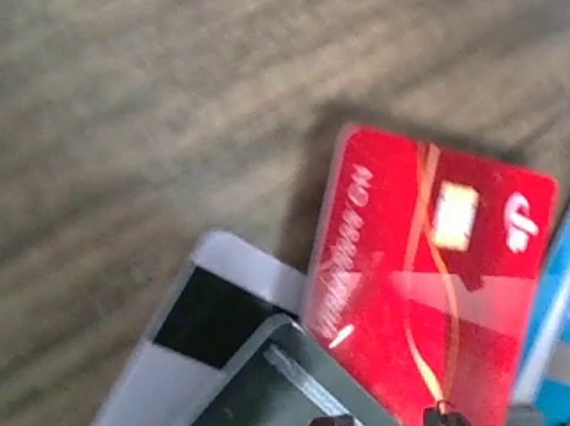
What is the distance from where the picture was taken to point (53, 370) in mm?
96

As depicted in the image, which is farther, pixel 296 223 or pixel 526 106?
pixel 526 106

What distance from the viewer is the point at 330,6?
0.105 meters

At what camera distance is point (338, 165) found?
0.346ft

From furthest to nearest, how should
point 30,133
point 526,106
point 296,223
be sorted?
point 526,106 → point 296,223 → point 30,133

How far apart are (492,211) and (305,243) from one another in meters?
0.037

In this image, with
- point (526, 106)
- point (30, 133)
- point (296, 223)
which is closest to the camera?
point (30, 133)

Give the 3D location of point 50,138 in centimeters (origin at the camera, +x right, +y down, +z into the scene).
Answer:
(-2.8, -0.9, 9.0)

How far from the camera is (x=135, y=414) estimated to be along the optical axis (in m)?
0.103

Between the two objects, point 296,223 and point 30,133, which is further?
point 296,223

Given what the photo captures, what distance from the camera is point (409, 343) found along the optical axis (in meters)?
0.120

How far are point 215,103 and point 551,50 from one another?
0.072 meters

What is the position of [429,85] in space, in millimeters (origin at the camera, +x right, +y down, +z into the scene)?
(25, -22, 118)

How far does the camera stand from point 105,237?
96 mm

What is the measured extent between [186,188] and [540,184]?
0.228ft

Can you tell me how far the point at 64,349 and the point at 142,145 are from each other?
0.029 metres

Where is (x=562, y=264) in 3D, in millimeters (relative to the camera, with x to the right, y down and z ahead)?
(60, 11, 143)

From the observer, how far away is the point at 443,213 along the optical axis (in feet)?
0.387

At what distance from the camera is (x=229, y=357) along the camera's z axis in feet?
0.356

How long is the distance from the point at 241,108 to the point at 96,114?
0.066 ft

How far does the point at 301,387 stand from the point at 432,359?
0.096 ft

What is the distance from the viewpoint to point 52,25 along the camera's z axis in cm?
8.7
